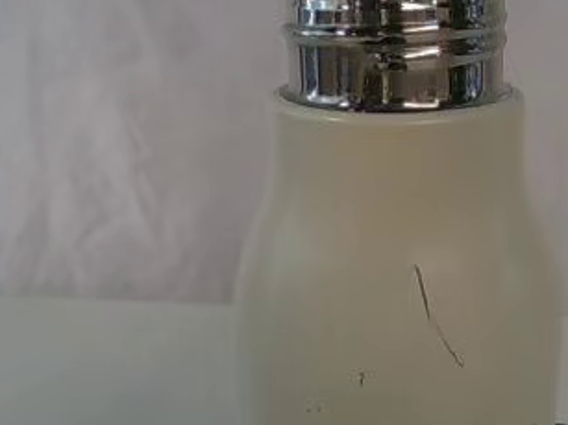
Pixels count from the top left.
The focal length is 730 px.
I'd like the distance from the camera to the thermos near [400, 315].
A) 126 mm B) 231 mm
A) 126 mm
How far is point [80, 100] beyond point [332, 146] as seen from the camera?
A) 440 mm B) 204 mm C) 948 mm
A) 440 mm
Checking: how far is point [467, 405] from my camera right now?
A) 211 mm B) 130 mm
B) 130 mm
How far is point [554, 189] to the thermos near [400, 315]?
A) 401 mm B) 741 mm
A) 401 mm
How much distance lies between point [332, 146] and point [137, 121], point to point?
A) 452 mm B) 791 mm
A) 452 mm
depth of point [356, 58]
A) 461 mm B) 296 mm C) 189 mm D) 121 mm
D) 121 mm
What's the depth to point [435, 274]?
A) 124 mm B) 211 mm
A) 124 mm
